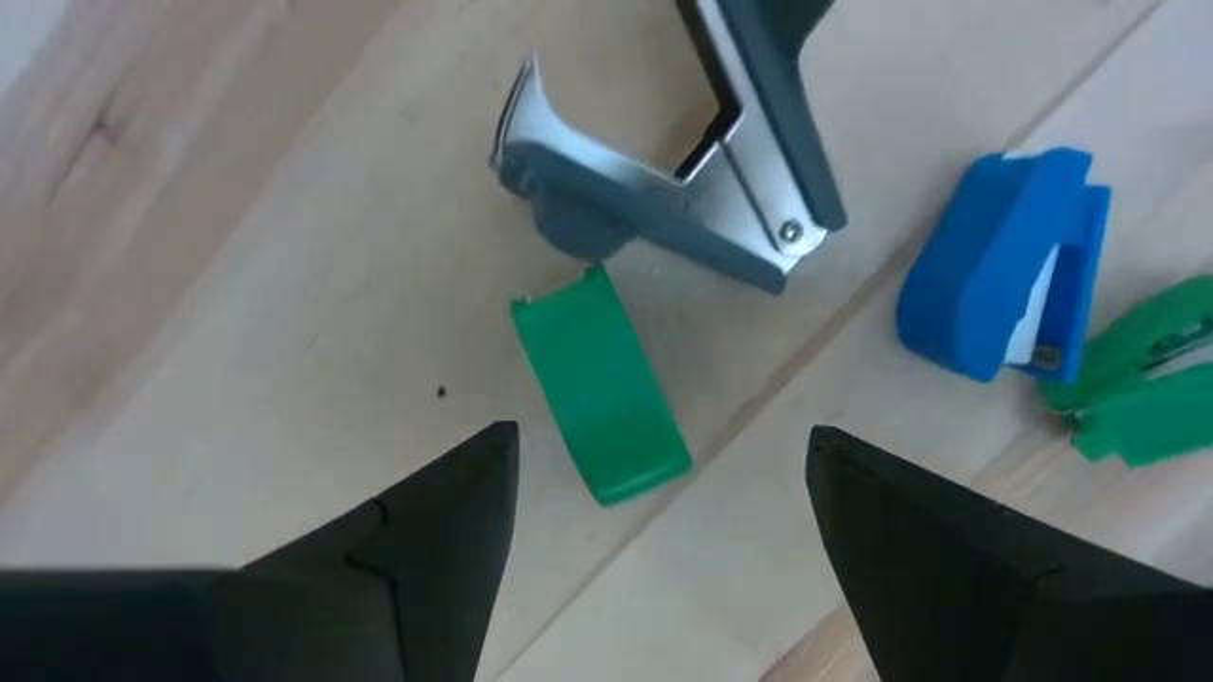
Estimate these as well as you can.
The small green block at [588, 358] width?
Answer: It's about 1.7 cm across.
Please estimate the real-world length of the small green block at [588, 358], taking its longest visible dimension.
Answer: Maybe 3.6 cm.
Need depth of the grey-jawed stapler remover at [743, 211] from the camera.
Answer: Estimated at 9.8 cm.
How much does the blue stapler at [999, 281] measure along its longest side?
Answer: Approximately 3.7 cm.
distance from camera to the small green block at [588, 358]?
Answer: It's about 9.5 cm away.
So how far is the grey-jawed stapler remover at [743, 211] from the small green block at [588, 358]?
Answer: Around 3.4 cm.
